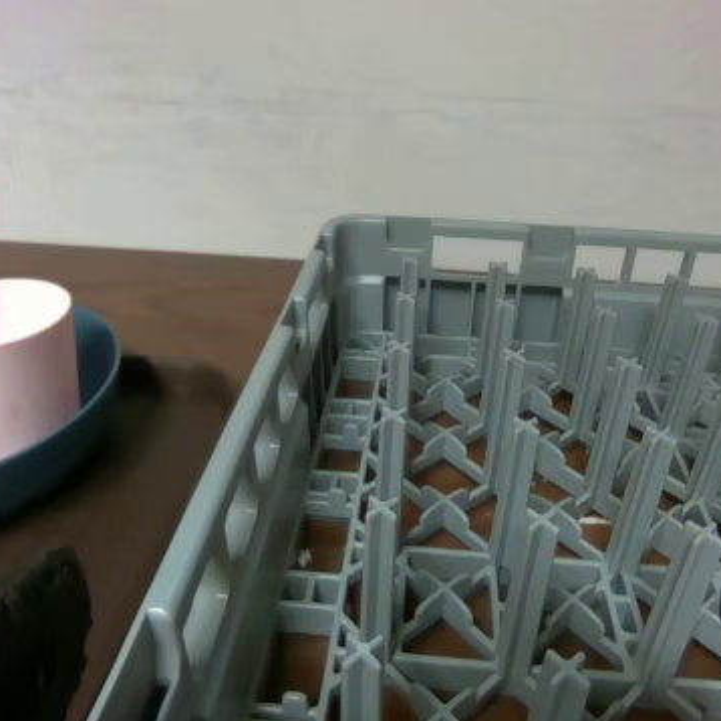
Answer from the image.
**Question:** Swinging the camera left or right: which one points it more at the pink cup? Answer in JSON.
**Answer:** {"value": "left"}

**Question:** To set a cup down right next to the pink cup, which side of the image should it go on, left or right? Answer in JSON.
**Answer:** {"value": "left"}

